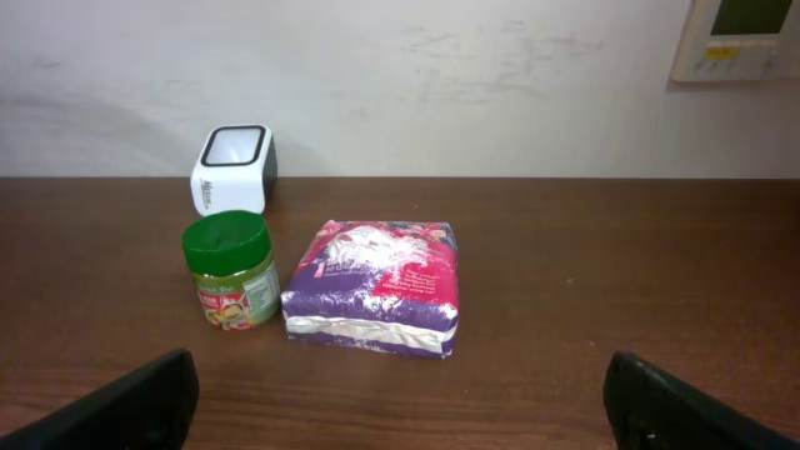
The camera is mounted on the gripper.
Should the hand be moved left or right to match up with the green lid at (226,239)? Left.
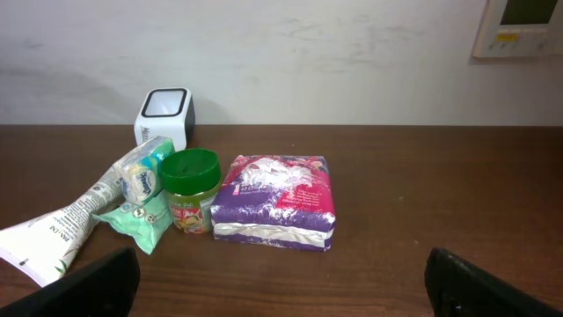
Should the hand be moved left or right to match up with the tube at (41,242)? Left.
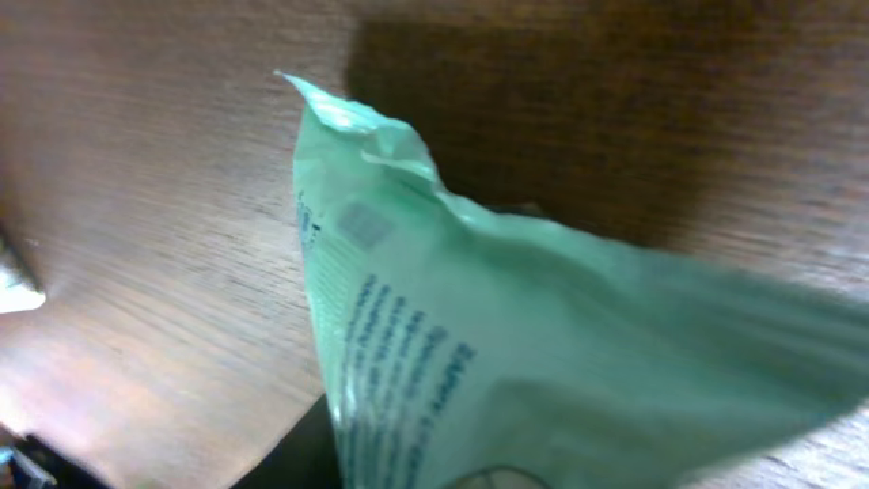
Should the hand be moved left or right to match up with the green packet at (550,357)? Right.
